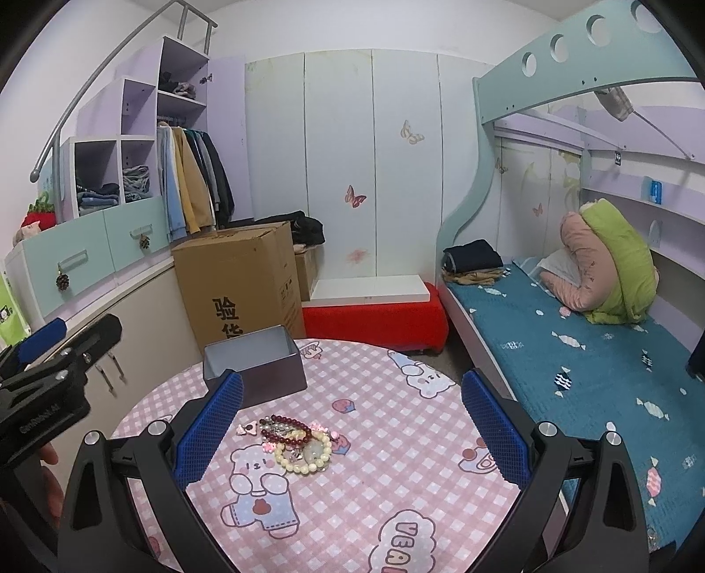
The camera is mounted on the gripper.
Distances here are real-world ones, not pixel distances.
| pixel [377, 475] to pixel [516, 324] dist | 101 centimeters. |
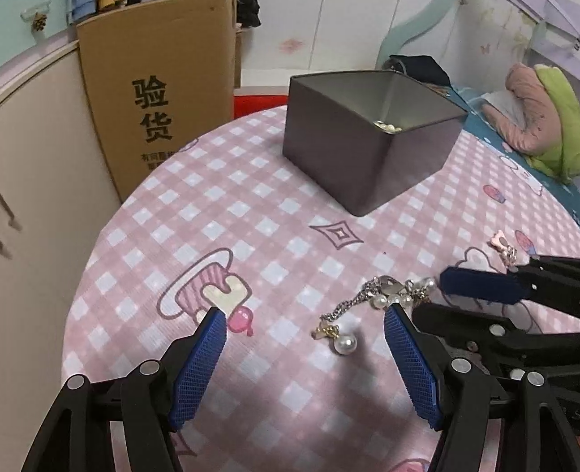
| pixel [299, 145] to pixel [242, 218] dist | 7 centimeters. |
